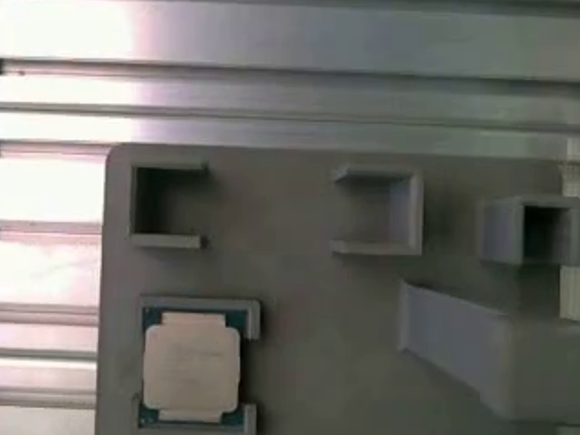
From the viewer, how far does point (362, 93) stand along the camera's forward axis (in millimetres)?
356

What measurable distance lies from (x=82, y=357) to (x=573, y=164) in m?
0.256

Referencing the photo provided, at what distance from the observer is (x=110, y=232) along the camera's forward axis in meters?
0.335

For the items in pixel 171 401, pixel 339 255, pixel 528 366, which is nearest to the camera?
pixel 528 366

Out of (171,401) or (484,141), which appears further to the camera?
(484,141)

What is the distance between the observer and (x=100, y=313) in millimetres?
333

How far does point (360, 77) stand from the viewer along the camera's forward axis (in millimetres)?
356

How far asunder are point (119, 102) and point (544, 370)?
0.226 m

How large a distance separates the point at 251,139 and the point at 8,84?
122 millimetres

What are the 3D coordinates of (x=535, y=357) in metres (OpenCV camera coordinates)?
(0.068, 0.039, 0.210)

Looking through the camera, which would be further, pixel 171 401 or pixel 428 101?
pixel 428 101

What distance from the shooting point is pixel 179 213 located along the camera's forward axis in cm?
33.9

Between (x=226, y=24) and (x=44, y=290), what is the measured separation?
15.6 cm

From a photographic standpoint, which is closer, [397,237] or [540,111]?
[397,237]

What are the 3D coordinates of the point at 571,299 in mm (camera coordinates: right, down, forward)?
(135, 39, 365)

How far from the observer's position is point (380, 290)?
1.142 ft

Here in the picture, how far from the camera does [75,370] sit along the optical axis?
34.0 centimetres

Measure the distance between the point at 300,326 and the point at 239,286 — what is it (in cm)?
3.5

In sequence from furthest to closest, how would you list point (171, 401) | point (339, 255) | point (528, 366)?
1. point (339, 255)
2. point (171, 401)
3. point (528, 366)

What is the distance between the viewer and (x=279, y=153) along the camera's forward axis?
0.345m

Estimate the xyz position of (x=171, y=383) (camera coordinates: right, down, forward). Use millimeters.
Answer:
(-53, 74, 323)

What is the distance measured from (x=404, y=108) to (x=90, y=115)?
0.153 meters

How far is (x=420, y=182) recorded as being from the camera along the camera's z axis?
311 millimetres
